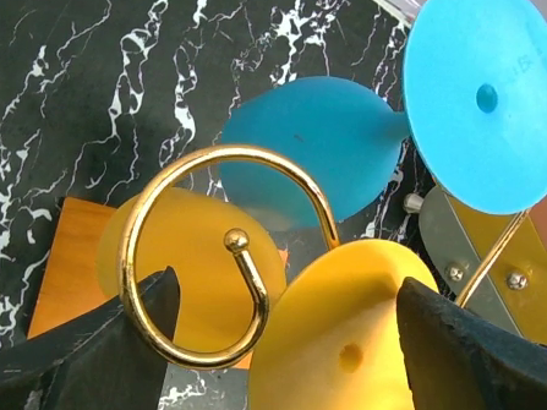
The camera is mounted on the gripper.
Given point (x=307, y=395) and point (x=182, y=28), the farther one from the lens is point (x=182, y=28).
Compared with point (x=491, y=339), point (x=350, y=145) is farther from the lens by 0.12 m.
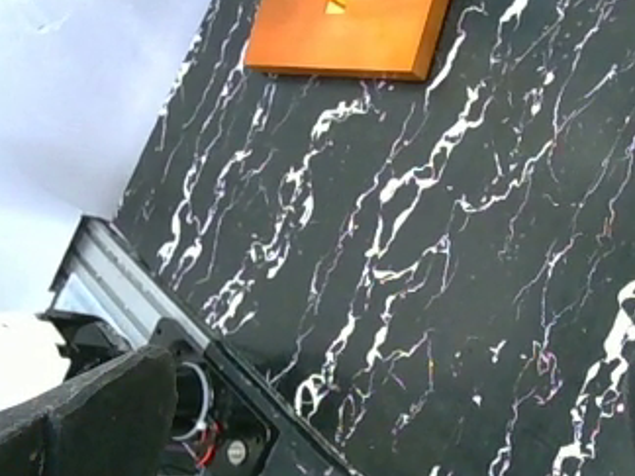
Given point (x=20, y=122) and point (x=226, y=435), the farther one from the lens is point (x=20, y=122).
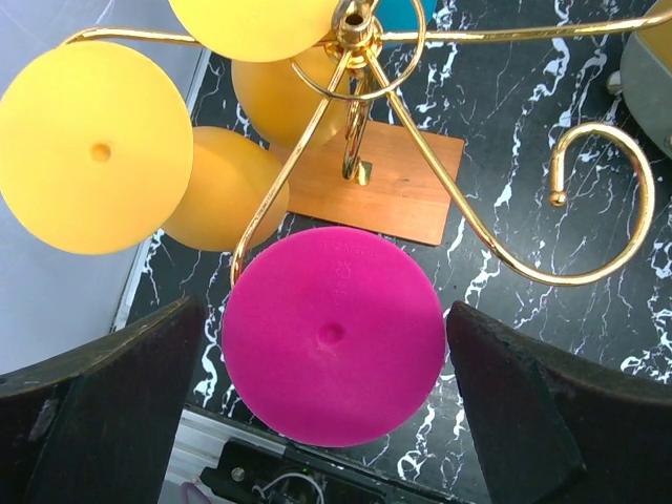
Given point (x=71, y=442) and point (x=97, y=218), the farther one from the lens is point (x=97, y=218).
